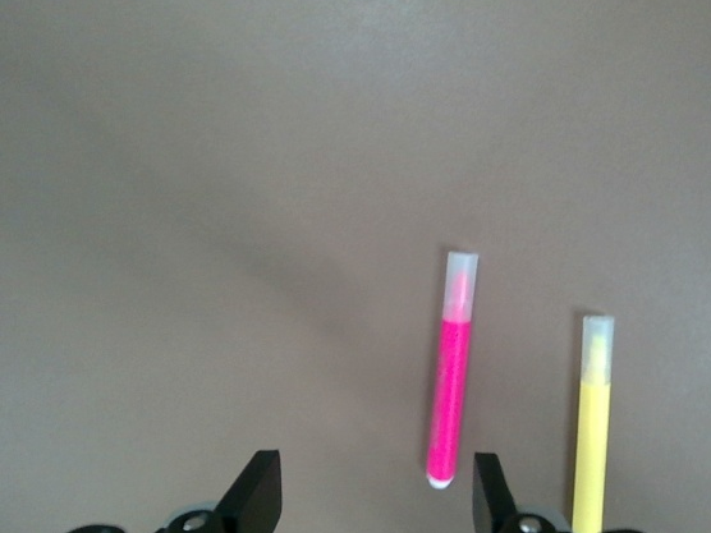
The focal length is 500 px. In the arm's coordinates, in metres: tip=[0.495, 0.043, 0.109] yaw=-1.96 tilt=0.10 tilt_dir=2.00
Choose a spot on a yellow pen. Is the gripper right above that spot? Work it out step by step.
Yellow pen: pixel (597, 327)
Spot straight below the gripper: (405, 366)
Error right in the picture ≈ 0.101 m
Error up in the picture ≈ 0.025 m
Picture right, in the arm's axes = (cos(yaw), sin(yaw)) = (cos(-1.96), sin(-1.96)) = (-0.379, -0.925)
Picture up, in the arm's axes = (-sin(yaw), cos(yaw)) = (0.925, -0.379)
Move = error right · picture right + error up · picture up = 0.101 · (-0.379, -0.925) + 0.025 · (0.925, -0.379) = (-0.015, -0.103) m
New position = tip + move = (0.495, 0.043) + (-0.015, -0.103) = (0.480, -0.060) m
Distance to move = √((-0.015)² + (-0.103)²) = 0.104 m
Lined up (within 0.02 m)? 0.104 ≥ 0.02, so no
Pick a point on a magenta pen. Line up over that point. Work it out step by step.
Magenta pen: pixel (462, 263)
Spot straight below the gripper: (405, 366)
Error right in the picture ≈ 0.031 m
Error up in the picture ≈ 0.058 m
Picture right, in the arm's axes = (cos(yaw), sin(yaw)) = (cos(-1.96), sin(-1.96)) = (-0.379, -0.925)
Picture up, in the arm's axes = (-sin(yaw), cos(yaw)) = (0.925, -0.379)
Move = error right · picture right + error up · picture up = 0.031 · (-0.379, -0.925) + 0.058 · (0.925, -0.379) = (0.042, -0.051) m
New position = tip + move = (0.495, 0.043) + (0.042, -0.051) = (0.537, -0.008) m
Distance to move = √(0.042² + (-0.051)²) = 0.066 m
Lined up before moving (within 0.02 m)? 0.066 ≥ 0.02, so no
